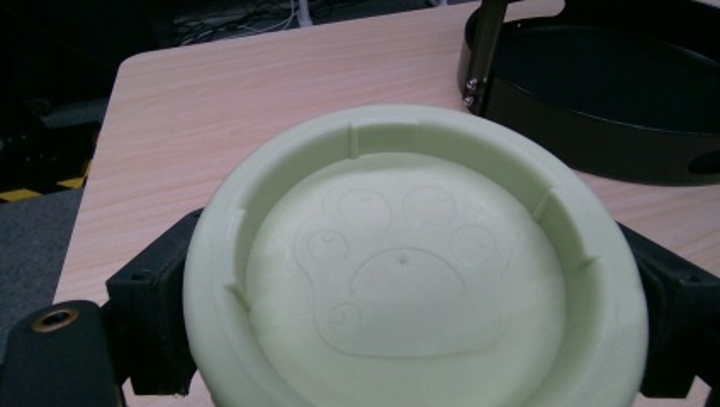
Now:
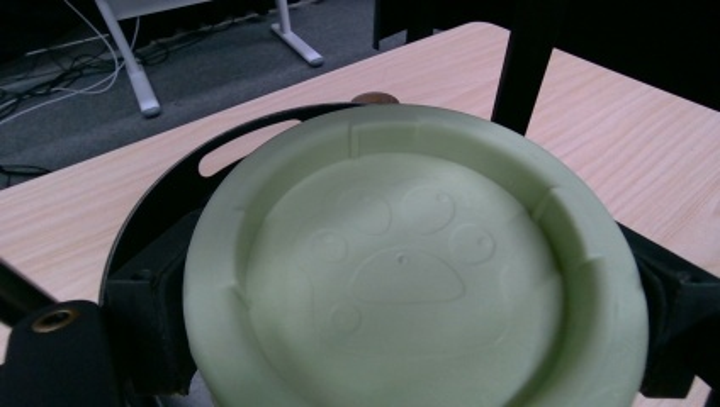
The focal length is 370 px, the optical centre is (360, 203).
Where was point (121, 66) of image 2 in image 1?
[294, 14]
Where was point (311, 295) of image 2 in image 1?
moved
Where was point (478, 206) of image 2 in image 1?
moved
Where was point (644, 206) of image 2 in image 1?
out of view
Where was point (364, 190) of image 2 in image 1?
moved
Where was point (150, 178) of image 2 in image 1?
[438, 27]
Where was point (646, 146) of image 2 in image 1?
out of view
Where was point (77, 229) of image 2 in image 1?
[398, 44]
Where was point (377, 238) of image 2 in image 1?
moved
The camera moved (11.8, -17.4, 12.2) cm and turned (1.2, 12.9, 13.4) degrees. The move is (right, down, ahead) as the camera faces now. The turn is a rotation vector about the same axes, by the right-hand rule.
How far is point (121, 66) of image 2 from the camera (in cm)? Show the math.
Match in image 1: (294, 14)
Lens distortion: small
Without the rotation = (294, 14) rotated by (-1.2, -12.9, -13.4) degrees = (159, 40)
Parallax in x = 159 − 121 = 38 px
Pixels from centre = 159 − 360 = -201 px
Depth = (focal length × move right − pixels from centre × move ahead) / parallax = (370 × 11.8 − (-201) × 12.2) / 38 = (4366 − (-2452.2)) / 38 = 6818.2 / 38 = 179.4 cm
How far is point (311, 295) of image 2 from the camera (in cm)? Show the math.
Match in image 1: it moved, so can't triangulate
Depth ≈ 7.0 cm
